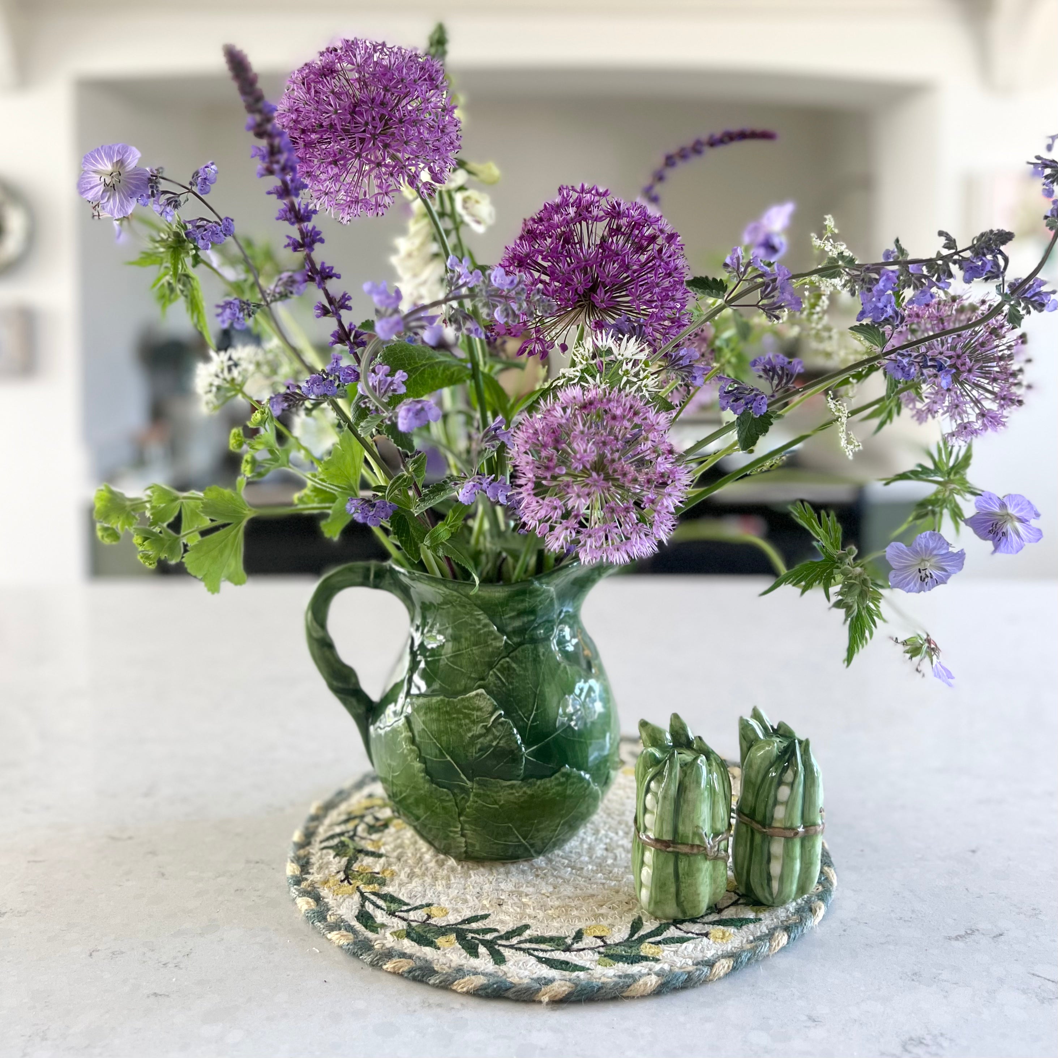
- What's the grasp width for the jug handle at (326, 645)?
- About 5.9cm.
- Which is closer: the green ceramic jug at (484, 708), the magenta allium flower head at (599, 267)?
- Should be the magenta allium flower head.
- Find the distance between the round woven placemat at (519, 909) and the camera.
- Its depth is about 85.0cm.
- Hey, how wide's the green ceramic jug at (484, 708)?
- Approximately 16.1cm.
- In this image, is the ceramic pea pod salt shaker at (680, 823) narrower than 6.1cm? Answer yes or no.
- yes
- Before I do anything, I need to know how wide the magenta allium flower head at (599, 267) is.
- It measures about 8.1cm.
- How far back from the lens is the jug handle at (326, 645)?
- The camera is 91.4cm from the jug handle at (326, 645).
